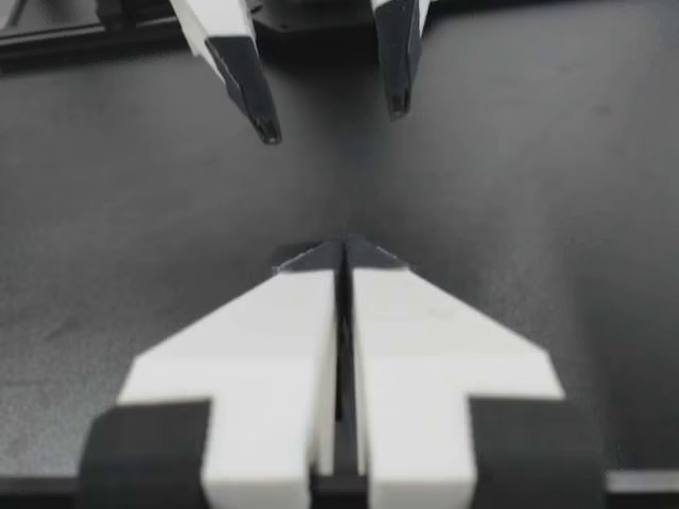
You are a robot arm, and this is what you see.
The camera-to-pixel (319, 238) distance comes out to 17.7 in.
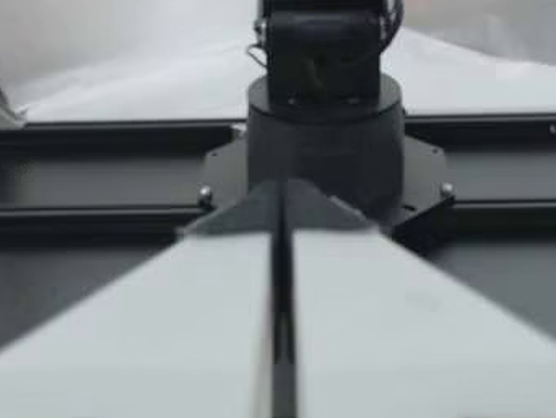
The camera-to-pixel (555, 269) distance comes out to 29.9 in.
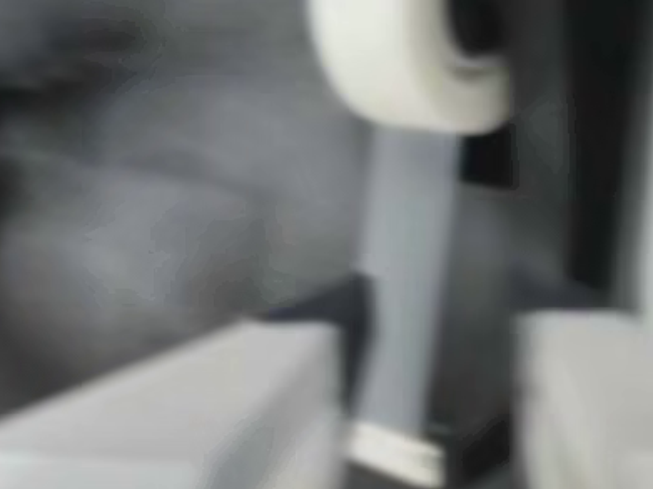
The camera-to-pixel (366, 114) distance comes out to 8.3 in.
